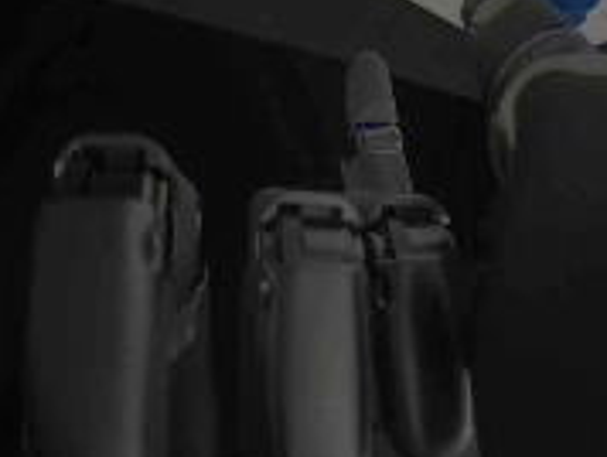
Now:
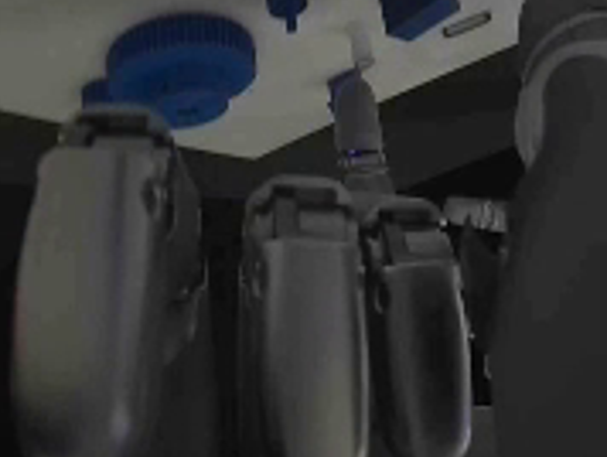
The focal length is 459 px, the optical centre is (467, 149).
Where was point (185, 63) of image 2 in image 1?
out of view
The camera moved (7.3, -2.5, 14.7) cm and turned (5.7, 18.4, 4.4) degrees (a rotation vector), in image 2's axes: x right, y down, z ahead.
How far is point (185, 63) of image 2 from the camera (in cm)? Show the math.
Same point in image 1: out of view, so can't triangulate
Estimated depth: about 14.9 cm
